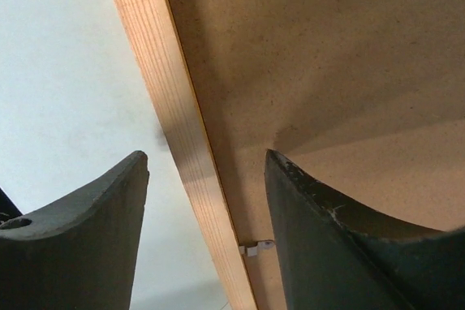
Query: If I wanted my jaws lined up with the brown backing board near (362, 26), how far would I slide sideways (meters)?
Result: 0.056 to the right
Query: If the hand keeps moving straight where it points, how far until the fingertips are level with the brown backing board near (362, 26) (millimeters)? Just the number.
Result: 22
